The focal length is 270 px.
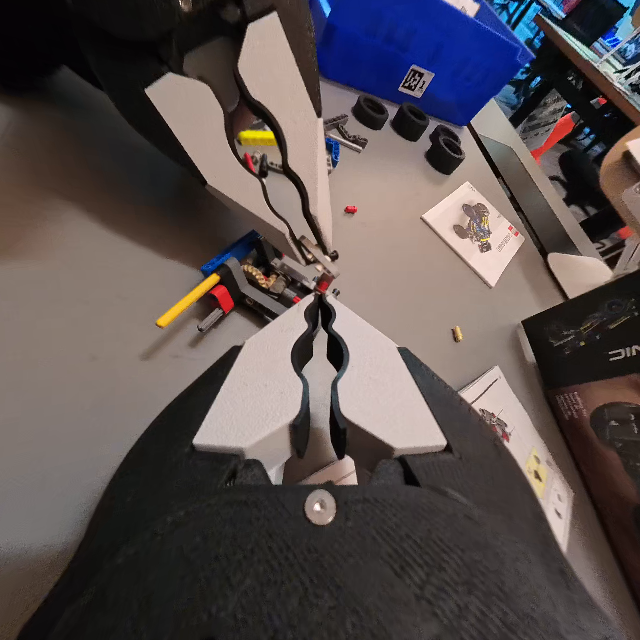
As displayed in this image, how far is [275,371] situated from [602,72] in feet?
6.742

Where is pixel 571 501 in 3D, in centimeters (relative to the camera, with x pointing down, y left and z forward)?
(13.0, -18.1, 19.3)

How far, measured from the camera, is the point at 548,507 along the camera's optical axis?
0.562 ft

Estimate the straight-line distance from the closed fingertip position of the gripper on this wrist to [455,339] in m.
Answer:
0.138

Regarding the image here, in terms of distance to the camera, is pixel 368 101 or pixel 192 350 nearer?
pixel 192 350

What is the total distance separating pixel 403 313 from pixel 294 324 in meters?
0.133

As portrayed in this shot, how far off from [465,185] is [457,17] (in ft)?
0.573

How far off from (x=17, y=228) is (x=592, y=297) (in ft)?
1.257

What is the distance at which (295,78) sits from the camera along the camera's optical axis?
0.120m

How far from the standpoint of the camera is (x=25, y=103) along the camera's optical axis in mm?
169

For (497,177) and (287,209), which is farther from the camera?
(497,177)

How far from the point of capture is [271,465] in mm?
72

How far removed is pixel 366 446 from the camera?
0.068 m

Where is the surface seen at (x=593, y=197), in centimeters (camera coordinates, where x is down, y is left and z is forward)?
(-74.5, -165.8, 162.9)

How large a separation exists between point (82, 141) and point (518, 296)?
0.395 meters

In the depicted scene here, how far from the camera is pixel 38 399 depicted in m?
0.114

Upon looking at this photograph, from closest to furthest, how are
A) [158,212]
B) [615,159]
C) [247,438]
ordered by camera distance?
[247,438]
[158,212]
[615,159]

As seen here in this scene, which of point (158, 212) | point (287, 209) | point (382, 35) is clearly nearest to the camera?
point (158, 212)

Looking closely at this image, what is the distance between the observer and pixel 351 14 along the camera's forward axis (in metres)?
0.281

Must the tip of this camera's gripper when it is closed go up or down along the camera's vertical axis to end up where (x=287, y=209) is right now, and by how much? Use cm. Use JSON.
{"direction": "up", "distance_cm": 7.5}

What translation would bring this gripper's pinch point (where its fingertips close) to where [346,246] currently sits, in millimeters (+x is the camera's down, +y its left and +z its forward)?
(-47, -22, 71)

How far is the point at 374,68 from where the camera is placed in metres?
0.335

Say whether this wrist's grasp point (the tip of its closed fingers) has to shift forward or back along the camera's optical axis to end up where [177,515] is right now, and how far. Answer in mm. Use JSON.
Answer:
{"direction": "back", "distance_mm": 104}

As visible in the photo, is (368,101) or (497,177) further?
(497,177)

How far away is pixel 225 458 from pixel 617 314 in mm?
282

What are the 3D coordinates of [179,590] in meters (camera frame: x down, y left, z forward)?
(0.041, 0.021, 0.040)

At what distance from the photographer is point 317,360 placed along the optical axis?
170mm
